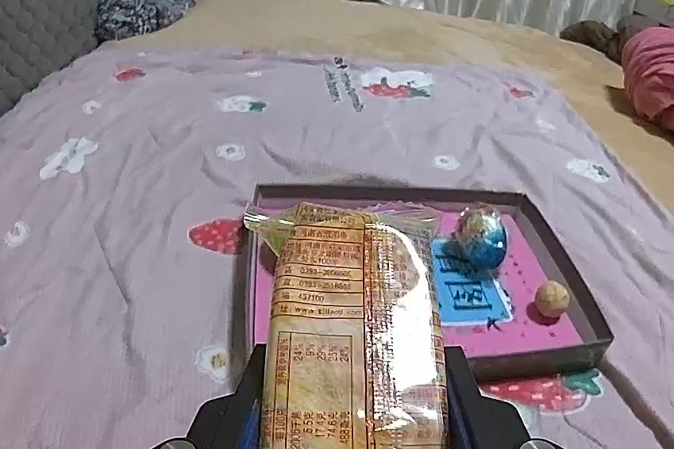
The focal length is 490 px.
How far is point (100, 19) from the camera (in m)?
1.032
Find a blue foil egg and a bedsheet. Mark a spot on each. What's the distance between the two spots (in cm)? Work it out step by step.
Blue foil egg: pixel (479, 234), depth ~ 45.5 cm
Bedsheet: pixel (42, 312), depth ~ 34.5 cm
Difference across the image ~ 38.4 cm
Depth difference = 45.5 - 34.5 = 11.0 cm
Straight-line distance = sqrt(difference across the image**2 + depth difference**2) = sqrt(38.4**2 + 11.0**2) = 39.9 cm
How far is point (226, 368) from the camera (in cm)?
35.2
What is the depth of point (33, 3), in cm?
74.3
